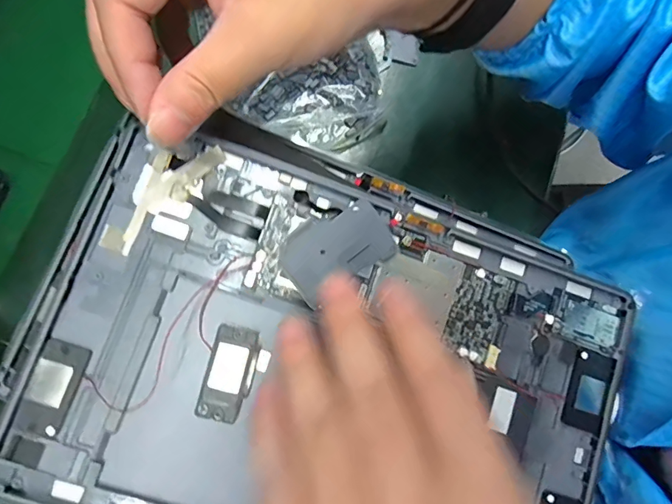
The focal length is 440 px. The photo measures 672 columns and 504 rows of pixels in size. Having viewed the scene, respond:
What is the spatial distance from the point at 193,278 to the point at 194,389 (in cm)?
4.8

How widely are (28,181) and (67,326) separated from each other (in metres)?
0.23

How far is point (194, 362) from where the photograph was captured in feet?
0.64

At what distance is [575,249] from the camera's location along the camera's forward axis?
0.33 meters

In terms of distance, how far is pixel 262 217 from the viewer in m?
0.20

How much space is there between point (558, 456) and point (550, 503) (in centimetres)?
2.1

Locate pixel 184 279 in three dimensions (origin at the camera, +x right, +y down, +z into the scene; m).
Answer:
(-0.067, 0.012, 0.196)

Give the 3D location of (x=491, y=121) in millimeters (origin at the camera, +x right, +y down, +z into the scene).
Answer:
(137, -115, 392)

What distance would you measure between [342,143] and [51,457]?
0.30m

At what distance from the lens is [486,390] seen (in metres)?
0.21

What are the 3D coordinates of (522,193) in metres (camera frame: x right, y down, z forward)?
(0.163, -0.051, 0.390)

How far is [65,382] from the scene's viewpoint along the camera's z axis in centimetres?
18.3

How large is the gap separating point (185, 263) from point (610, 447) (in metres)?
0.22

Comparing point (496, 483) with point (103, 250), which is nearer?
point (496, 483)

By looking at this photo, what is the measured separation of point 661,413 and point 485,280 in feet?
0.30

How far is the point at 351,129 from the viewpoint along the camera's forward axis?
384 mm

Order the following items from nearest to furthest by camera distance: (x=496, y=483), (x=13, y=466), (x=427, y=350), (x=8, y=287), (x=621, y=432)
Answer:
(x=496, y=483), (x=427, y=350), (x=13, y=466), (x=621, y=432), (x=8, y=287)

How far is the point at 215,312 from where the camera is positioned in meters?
0.20

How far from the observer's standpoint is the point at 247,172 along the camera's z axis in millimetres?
205

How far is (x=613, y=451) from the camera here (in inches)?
8.26

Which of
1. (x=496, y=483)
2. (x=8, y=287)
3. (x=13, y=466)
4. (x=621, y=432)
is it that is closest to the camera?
(x=496, y=483)

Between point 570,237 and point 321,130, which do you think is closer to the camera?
point 570,237
